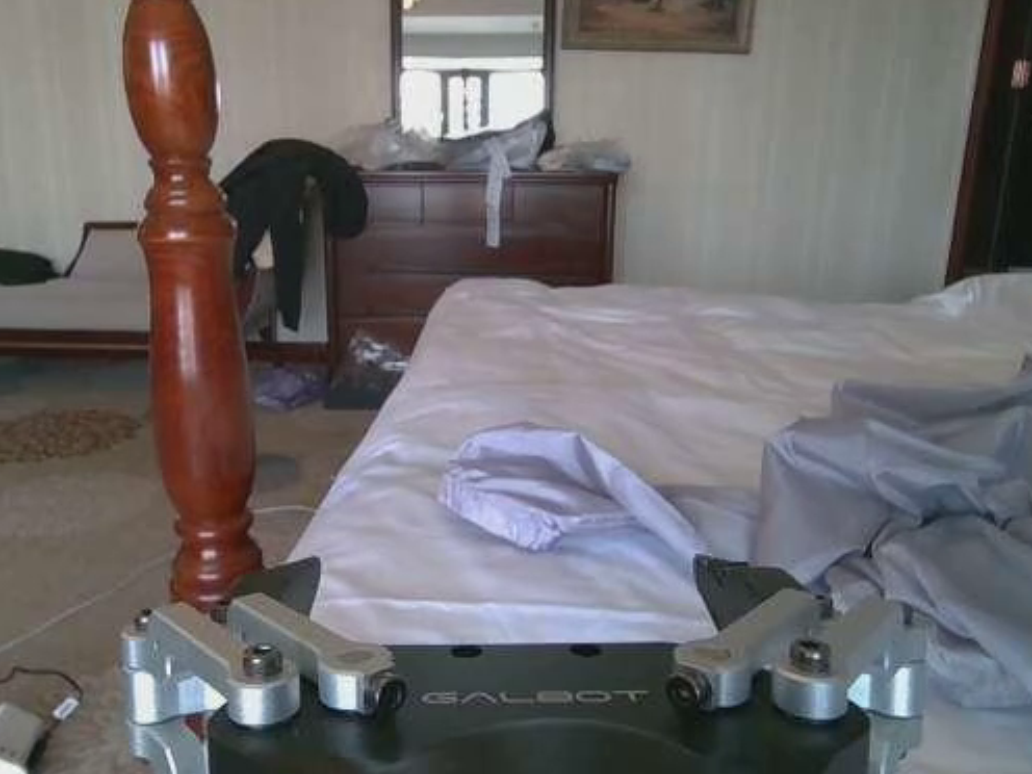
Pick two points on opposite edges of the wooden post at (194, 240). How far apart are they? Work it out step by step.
Real size ≈ 8.1 cm
Opposite edges: (143, 245), (234, 237)
Apparent size = √((234 − 143)² + (245 − 237)²) = 91 px
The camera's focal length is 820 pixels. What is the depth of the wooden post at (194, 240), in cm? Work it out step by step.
Distance = focal length × real size ÷ apparent size = 820 × 8.1 ÷ 91 = 73.0 cm
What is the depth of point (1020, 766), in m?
0.376
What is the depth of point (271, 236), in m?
2.979
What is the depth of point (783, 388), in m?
1.002
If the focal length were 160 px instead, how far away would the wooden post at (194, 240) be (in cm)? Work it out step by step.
Distance = focal length × real size ÷ apparent size = 160 × 8.1 ÷ 91 = 14.2 cm
